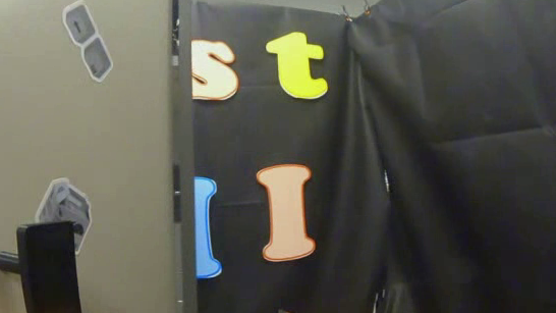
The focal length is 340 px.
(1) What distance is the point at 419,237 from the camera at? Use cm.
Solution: 80.3 cm.
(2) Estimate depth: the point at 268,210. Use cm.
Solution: 83.9 cm.
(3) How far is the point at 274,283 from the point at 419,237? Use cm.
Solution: 42.1 cm.
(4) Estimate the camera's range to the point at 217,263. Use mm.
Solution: 723 mm.
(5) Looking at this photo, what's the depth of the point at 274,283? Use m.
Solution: 0.798 m.
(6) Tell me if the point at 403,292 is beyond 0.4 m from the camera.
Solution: Yes.
